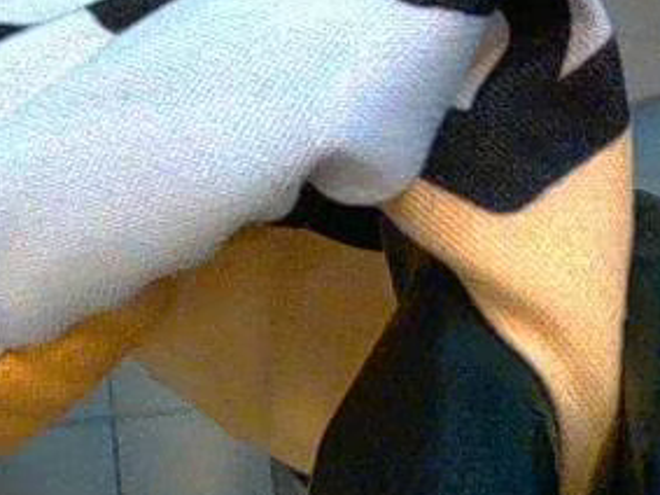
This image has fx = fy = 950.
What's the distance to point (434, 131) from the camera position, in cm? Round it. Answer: 7
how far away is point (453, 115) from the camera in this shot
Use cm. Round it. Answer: 7
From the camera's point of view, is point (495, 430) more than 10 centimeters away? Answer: No
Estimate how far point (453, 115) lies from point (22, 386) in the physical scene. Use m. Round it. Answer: 0.06
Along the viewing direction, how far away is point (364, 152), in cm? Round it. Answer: 7
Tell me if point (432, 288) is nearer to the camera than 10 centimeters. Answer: Yes
